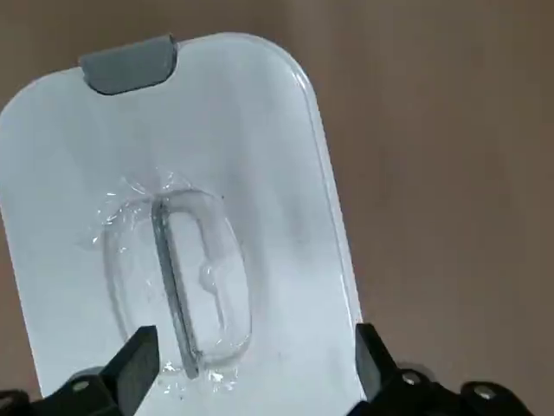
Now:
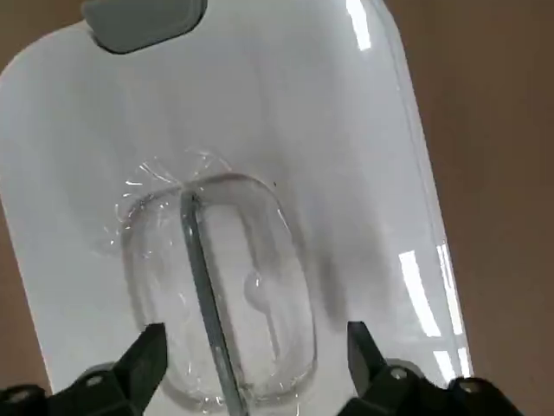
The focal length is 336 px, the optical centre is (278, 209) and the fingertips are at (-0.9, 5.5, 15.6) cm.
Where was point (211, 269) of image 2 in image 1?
[174, 260]
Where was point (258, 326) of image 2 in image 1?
[208, 303]
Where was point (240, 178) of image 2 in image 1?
[196, 191]
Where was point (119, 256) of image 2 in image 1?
[100, 250]
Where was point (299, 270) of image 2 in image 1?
[240, 262]
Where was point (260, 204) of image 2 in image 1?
[211, 211]
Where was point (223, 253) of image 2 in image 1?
[183, 248]
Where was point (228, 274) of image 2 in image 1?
[186, 263]
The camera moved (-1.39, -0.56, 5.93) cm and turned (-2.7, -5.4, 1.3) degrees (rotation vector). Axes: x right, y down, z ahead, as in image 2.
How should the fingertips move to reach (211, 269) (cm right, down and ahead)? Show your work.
Match in image 1: (174, 260)
Lens distortion: small
Corrected for the turn = (174, 260) rotated by (2.7, 5.4, -1.3) degrees = (209, 245)
Disparity in y = 245 - 269 = -24 px
Pixels from centre = 245 - 209 = 36 px
Depth = (focal length · move down - pixels from centre · move ahead) / disparity = (336 · (-0.56) - 36 · 5.93) / (-24) = (-188.16 - 213.48) / (-24) = -401.64 / (-24) = 16.7 cm
Right of the camera = (x - centre x) · depth / focal length = (211 - 278) · 16.7 / 336 = -3.3 cm
Down from the camera = (y - centre y) · depth / focal length = (269 - 209) · 16.7 / 336 = 3.0 cm
Offset = (right, down, depth) - fingertips = (-3.3, 3.0, 16.7) - (-0.9, 5.5, 15.6) = (-2.4, -2.5, 1.1) cm
If I closed now, would that point be between the fingertips? no
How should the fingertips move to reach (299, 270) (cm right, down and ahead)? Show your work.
Match in image 1: (240, 262)
Lens distortion: small
Corrected for the turn = (240, 262) rotated by (2.7, 5.4, -1.3) degrees = (273, 246)
Disparity in x = 273 - 299 = -26 px
Pixels from centre = 273 - 278 = -5 px
Depth = (focal length · move right - pixels from centre · move ahead) / disparity = (336 · (-1.39) - (-5) · 5.93) / (-26) = (-467.04 - (-29.65)) / (-26) = -437.39 / (-26) = 16.8 cm
Right of the camera = (x - centre x) · depth / focal length = (299 - 278) · 16.8 / 336 = 1.1 cm
Down from the camera = (y - centre y) · depth / focal length = (270 - 209) · 16.8 / 336 = 3.0 cm
Offset = (right, down, depth) - fingertips = (1.1, 3.0, 16.8) - (-0.9, 5.5, 15.6) = (2.0, -2.5, 1.2) cm
If I closed now, would that point be between the fingertips? no
